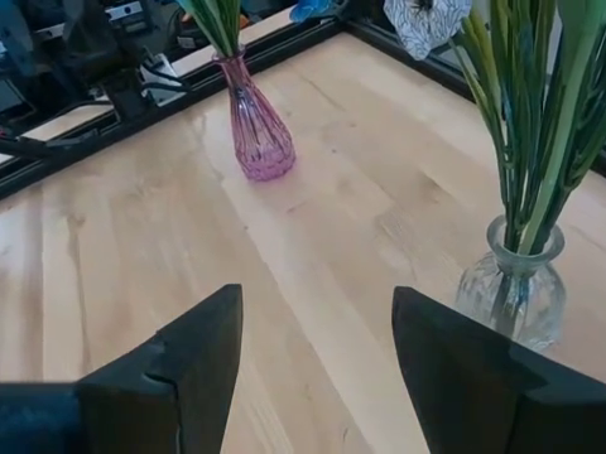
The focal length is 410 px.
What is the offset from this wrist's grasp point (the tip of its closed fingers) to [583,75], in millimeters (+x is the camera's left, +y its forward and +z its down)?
(-105, 54, -79)

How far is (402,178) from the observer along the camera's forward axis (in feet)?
1.402

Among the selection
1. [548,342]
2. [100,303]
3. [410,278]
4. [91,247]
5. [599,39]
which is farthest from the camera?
[91,247]

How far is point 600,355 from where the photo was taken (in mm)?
279

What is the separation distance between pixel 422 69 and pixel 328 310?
36.6 centimetres

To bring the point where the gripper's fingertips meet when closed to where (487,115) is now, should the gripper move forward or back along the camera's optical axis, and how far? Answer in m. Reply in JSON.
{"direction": "forward", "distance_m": 0.093}

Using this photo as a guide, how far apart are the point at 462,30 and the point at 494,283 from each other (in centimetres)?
14.8

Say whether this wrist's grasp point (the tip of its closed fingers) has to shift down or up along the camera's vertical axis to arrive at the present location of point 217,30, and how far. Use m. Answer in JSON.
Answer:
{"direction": "up", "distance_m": 0.194}

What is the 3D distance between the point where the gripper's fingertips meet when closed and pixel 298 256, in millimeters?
282

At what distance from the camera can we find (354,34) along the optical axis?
0.656 meters

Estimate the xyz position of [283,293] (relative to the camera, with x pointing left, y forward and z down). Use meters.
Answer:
(0.018, 0.368, 0.060)

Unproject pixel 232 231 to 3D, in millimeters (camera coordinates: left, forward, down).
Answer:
(76, 433, 5)

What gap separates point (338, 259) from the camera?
0.379m

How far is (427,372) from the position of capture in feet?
0.280

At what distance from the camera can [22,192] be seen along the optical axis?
0.589 meters

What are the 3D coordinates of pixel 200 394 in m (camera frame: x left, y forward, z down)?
(0.017, 0.066, 0.027)

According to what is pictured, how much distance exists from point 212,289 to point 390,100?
32.5cm

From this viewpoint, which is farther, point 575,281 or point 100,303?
point 100,303

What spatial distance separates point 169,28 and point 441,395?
0.467m

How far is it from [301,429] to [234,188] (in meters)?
0.281

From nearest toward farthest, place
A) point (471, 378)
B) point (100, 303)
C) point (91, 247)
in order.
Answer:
point (471, 378), point (100, 303), point (91, 247)

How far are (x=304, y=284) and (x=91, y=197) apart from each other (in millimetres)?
346

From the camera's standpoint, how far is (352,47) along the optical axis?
0.634 m

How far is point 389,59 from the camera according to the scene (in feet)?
1.923

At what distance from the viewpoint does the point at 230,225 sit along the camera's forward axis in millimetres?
441

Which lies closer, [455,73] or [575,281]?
[575,281]

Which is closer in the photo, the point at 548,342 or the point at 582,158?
the point at 582,158
